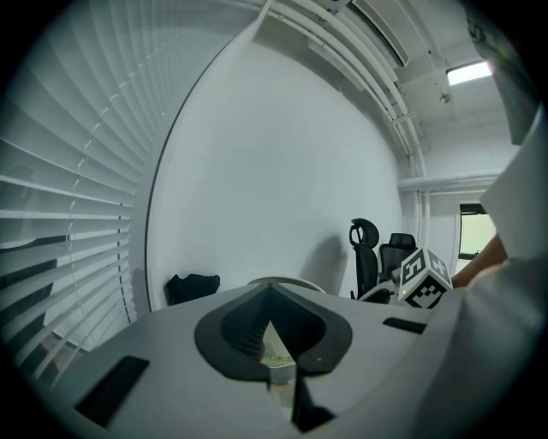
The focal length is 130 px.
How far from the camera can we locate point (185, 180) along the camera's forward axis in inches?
18.83

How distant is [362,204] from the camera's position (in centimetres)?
111.8

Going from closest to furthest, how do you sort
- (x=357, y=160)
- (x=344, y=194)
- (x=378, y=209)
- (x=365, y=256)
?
(x=365, y=256)
(x=344, y=194)
(x=357, y=160)
(x=378, y=209)

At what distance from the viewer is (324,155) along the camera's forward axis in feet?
2.859

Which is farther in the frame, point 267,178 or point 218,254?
point 267,178

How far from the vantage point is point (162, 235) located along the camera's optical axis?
41.9 centimetres

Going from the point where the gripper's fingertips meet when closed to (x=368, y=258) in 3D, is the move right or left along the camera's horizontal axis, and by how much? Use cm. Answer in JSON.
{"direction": "right", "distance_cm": 46.3}

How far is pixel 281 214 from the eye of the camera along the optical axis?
2.296 feet

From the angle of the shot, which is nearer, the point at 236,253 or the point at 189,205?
the point at 189,205

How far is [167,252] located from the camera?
0.425 metres

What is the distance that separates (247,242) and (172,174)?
455mm

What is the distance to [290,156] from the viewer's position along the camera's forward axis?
28.84 inches

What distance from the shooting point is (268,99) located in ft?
2.177

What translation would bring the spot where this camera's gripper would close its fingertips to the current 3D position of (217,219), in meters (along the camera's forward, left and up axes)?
(0.438, 0.256, 0.051)

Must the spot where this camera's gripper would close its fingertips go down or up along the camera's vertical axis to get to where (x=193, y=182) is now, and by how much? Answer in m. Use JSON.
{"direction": "up", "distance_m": 0.215}

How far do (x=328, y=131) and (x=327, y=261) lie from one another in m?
1.050

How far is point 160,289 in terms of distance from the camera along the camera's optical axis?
25.7 cm

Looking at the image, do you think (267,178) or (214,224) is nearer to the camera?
(214,224)

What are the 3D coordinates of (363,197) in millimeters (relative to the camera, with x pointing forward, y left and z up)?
(1131, -908, 219)

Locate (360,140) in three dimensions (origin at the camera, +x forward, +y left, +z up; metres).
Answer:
(1.194, -1.027, 0.926)

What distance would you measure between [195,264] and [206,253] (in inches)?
2.77

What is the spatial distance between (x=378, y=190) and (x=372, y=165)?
1.060 ft

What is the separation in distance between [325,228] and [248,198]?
1.861ft

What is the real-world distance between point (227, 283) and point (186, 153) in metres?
0.628

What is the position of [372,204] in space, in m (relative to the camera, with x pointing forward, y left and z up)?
(1.241, -1.129, 0.169)

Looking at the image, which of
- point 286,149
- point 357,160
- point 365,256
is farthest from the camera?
point 357,160

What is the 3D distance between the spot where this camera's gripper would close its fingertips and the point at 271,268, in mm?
601
